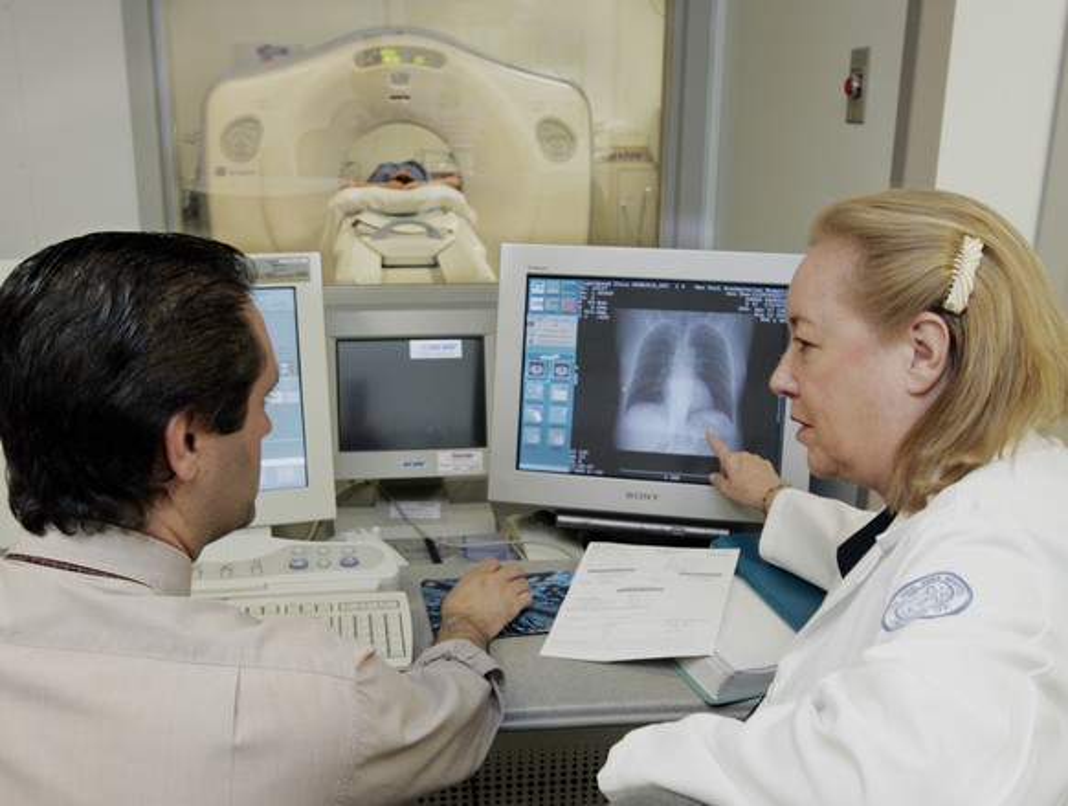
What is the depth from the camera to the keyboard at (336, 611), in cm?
138.9
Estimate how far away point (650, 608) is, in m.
1.409
